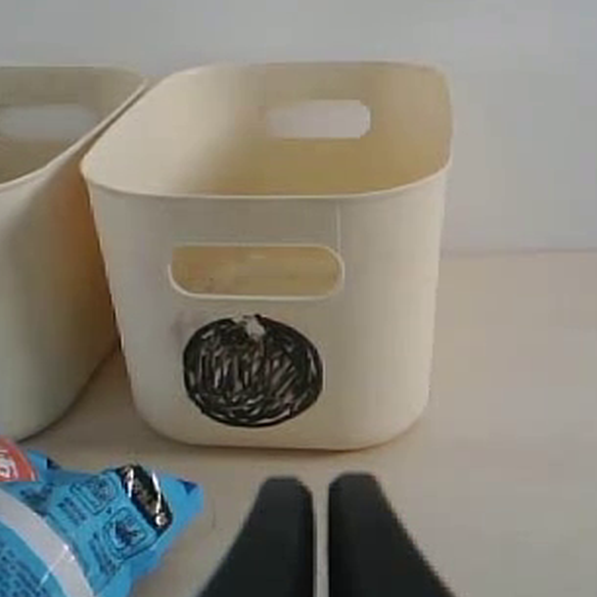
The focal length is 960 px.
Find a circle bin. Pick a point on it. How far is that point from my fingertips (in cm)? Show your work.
Where the fingertips would meet: pixel (321, 540), depth ≈ 12.0 cm
Circle bin: pixel (282, 280), depth ≈ 63.7 cm
Ahead = object depth − fingertip depth = 63.7 − 12.0 = 51.7 cm
Right of the fingertips ≈ -2.8 cm
Down from the fingertips ≈ -3.4 cm
Distance = √(ahead² + right² + down²) = √(51.7² + (-2.8)² + (-3.4)²) = 51.9 cm
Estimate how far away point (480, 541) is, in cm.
42.8
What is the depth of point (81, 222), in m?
0.50
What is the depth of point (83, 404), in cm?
53.8
